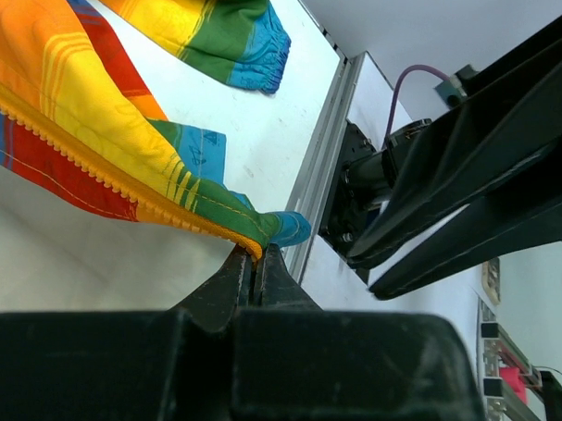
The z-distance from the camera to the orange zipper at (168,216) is 0.122 metres.
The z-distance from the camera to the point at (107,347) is 0.032 metres.
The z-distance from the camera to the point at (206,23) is 0.341 metres.
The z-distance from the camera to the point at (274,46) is 0.397 metres.
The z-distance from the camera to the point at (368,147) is 0.538 metres.
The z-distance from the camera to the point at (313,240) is 0.399 metres.
